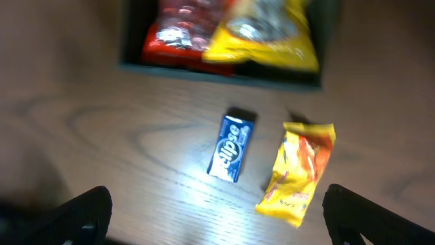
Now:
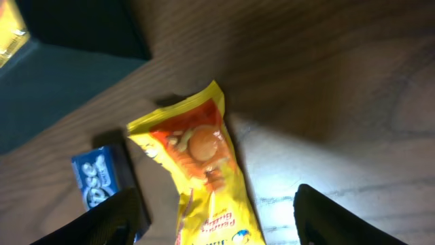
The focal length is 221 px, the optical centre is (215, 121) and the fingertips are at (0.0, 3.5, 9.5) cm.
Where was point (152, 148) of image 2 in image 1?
[292, 143]
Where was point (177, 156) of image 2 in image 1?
[304, 154]
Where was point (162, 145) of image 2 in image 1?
[299, 144]
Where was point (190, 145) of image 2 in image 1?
[316, 153]
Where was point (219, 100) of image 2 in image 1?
[333, 138]
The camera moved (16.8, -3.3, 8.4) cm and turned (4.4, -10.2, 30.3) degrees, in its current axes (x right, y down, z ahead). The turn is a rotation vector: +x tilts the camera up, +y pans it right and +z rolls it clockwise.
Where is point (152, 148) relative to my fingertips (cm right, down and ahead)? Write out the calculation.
Same point in image 1: (292, 143)
Lens distortion: small
Without the rotation = (292, 143) rotated by (-4.4, 10.2, -30.3) degrees = (343, 106)
Parallax in x = 343 − 152 = 191 px
Pixels from centre = 343 − 215 = 128 px
Depth = (focal length × move right − pixels from centre × move ahead) / parallax = (221 × 16.8 − 128 × 8.4) / 191 = (3712.8 − 1075.2) / 191 = 2637.6 / 191 = 13.8 cm
Right of the camera = (x − centre x) × depth / focal length = (152 − 215) × 13.8 / 221 = -3.9 cm
Down from the camera = (y − centre y) × depth / focal length = (148 − 121) × 13.8 / 221 = 1.7 cm
Offset = (right, down, depth) − fingertips = (-3.9, 1.7, 13.8) − (0.0, 3.5, 9.5) = (-3.9, -1.8, 4.3) cm
Would closing now pinch that exact spot? no
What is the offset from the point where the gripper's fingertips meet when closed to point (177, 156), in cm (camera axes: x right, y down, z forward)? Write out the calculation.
Same point in image 1: (304, 154)
Lens distortion: small
Without the rotation = (304, 154) rotated by (-4.4, 10.2, -30.3) degrees = (363, 109)
Parallax in x = 363 − 177 = 186 px
Pixels from centre = 363 − 215 = 148 px
Depth = (focal length × move right − pixels from centre × move ahead) / parallax = (221 × 16.8 − 148 × 8.4) / 186 = (3712.8 − 1243.2) / 186 = 2469.6 / 186 = 13.3 cm
Right of the camera = (x − centre x) × depth / focal length = (177 − 215) × 13.3 / 221 = -2.3 cm
Down from the camera = (y − centre y) × depth / focal length = (156 − 121) × 13.3 / 221 = 2.1 cm
Offset = (right, down, depth) − fingertips = (-2.3, 2.1, 13.3) − (0.0, 3.5, 9.5) = (-2.3, -1.4, 3.8) cm
Would closing now pinch that exact spot? no
